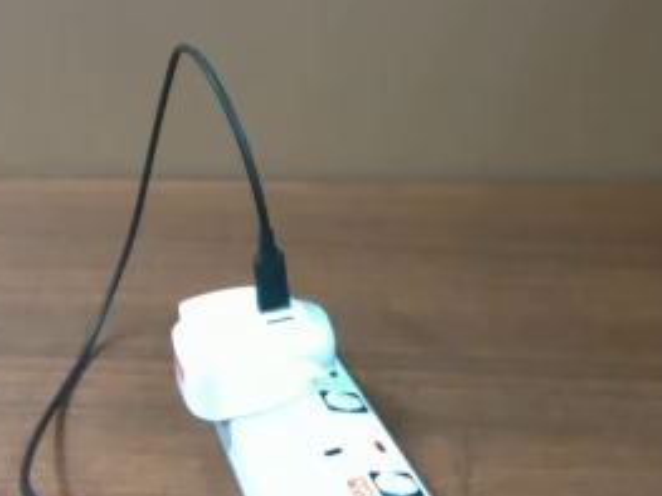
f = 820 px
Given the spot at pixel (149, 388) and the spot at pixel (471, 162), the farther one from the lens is the spot at pixel (471, 162).
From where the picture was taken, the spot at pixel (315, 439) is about 34.2 centimeters away.
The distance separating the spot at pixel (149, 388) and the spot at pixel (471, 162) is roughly 33.6 centimeters.
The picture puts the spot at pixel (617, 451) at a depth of 37.5 centimeters.
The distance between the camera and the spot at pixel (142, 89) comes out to 61.1 centimeters.
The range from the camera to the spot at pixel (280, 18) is 58.5 centimeters.
